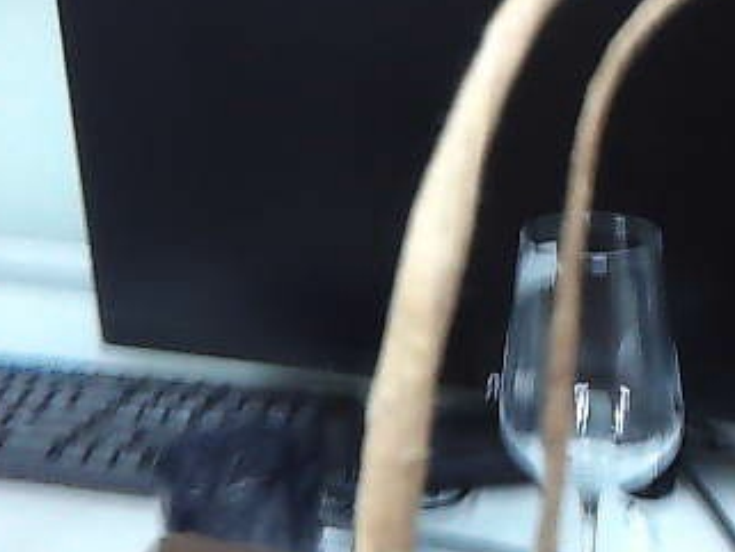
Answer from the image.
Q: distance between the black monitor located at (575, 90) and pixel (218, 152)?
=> Looks like 221 mm.
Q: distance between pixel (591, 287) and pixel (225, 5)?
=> Looks like 287 mm.
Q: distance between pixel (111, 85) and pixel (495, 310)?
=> Looks like 267 mm.
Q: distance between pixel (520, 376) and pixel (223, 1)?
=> Looks like 287 mm.
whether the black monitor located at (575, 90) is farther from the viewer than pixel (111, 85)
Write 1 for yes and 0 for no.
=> 0
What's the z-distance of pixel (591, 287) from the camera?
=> I'd say 433 mm.
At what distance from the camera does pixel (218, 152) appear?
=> Roughly 631 mm from the viewpoint.
